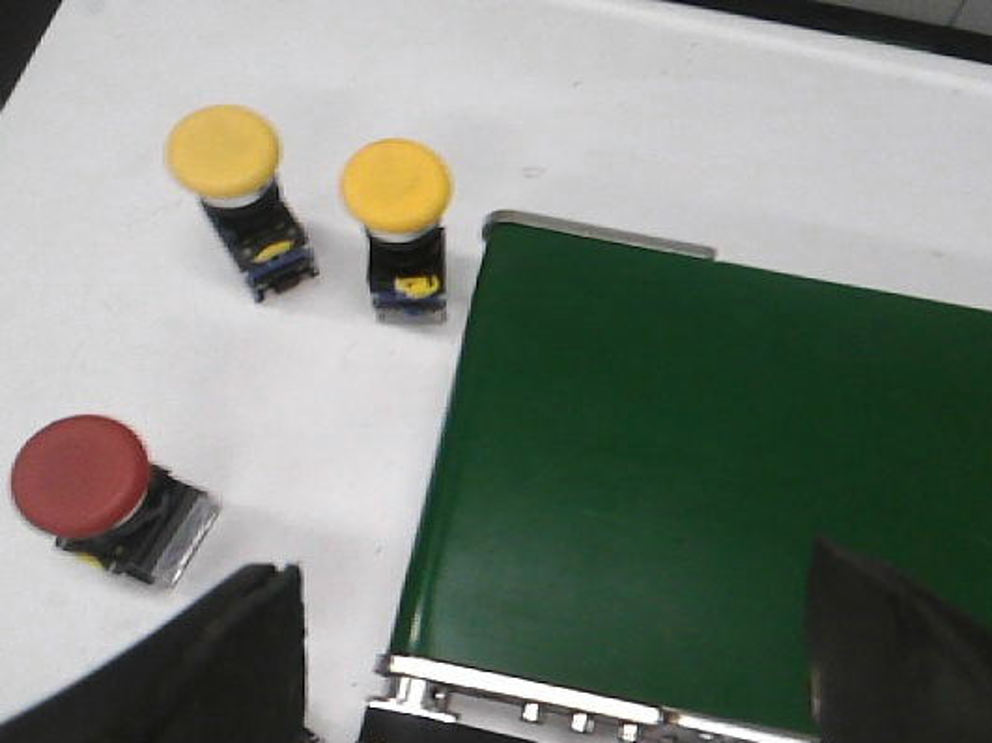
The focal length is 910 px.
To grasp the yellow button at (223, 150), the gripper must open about 3.6 centimetres.
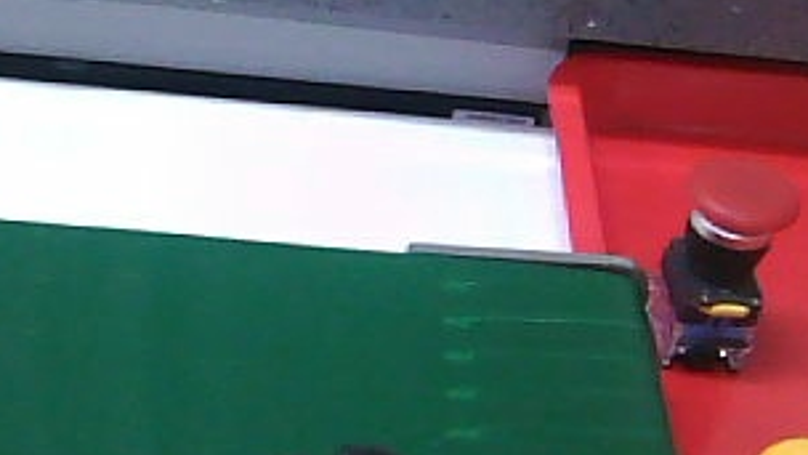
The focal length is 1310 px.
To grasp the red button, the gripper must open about 3.6 centimetres.
